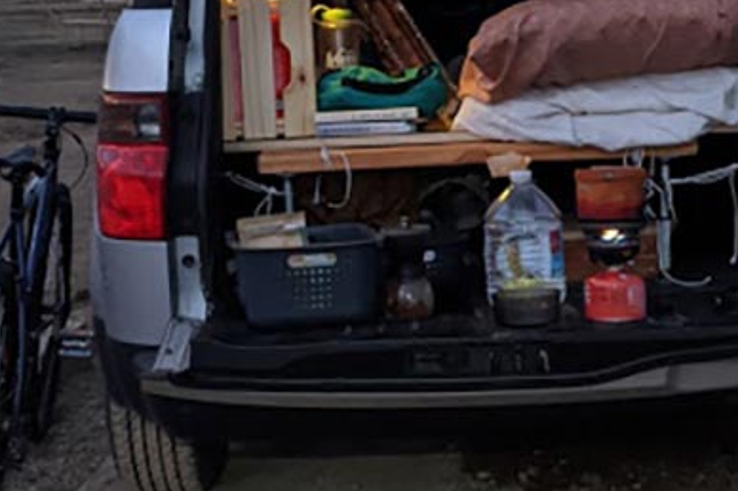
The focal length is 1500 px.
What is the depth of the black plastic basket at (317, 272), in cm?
373.2
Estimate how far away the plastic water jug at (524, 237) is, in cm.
390.8
